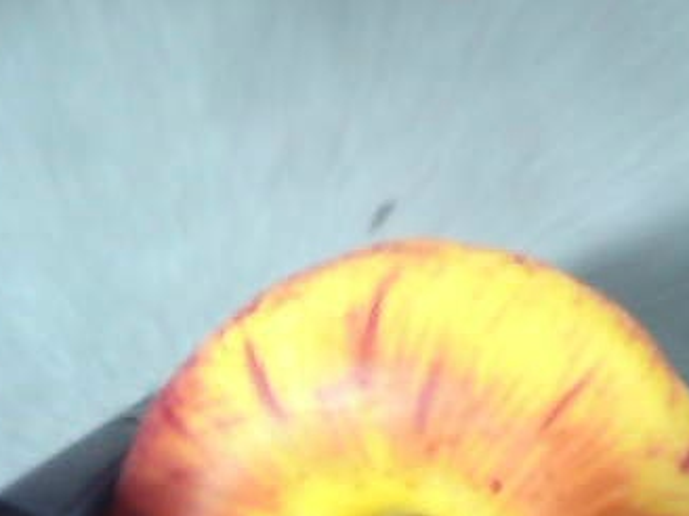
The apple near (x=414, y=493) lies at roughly 0.086 metres from the camera.
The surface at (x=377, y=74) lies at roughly 0.220 metres from the camera.
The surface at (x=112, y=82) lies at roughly 0.226 metres from the camera.
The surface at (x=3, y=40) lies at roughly 0.230 metres from the camera.
